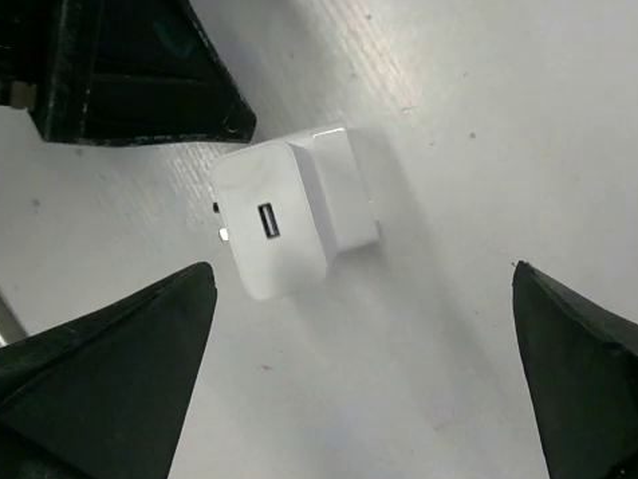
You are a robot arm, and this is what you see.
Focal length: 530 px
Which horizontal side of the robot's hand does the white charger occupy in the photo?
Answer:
left
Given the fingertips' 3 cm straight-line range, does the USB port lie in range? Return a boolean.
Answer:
false
